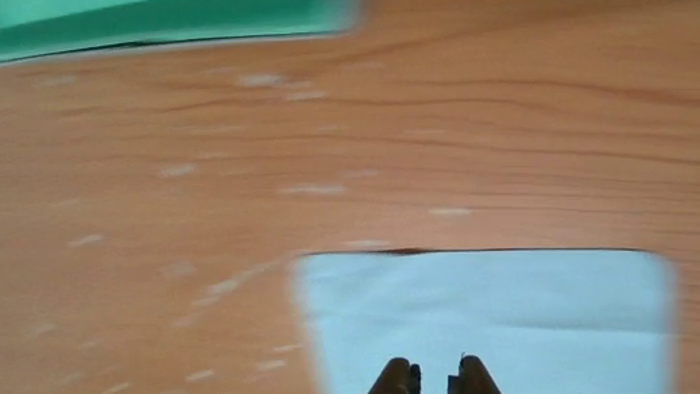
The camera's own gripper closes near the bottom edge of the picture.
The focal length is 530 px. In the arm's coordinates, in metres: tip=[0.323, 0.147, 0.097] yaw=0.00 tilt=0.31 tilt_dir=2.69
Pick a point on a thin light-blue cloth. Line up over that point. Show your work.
Thin light-blue cloth: pixel (571, 327)
Where the gripper would land: (509, 204)
Offset right in the picture ≈ 0.023 m
Offset up in the picture ≈ -0.044 m
Picture right, in the arm's axes = (cos(yaw), sin(yaw)) = (cos(0.00), sin(0.00)) = (1.000, 0.000)
Picture up, in the arm's axes = (-sin(yaw), cos(yaw)) = (0.000, 1.000)
Move = offset right × picture right + offset up × picture up = 0.023 × (1.000, 0.000) + (-0.044) × (0.000, 1.000) = (0.023, -0.044) m
New position = tip + move = (0.323, 0.147) + (0.023, -0.044) = (0.346, 0.103) m
Distance to move = √(0.023² + (-0.044)²) = 0.050 m
Already lined up (within 0.02 m)? 0.050 ≥ 0.02, so no
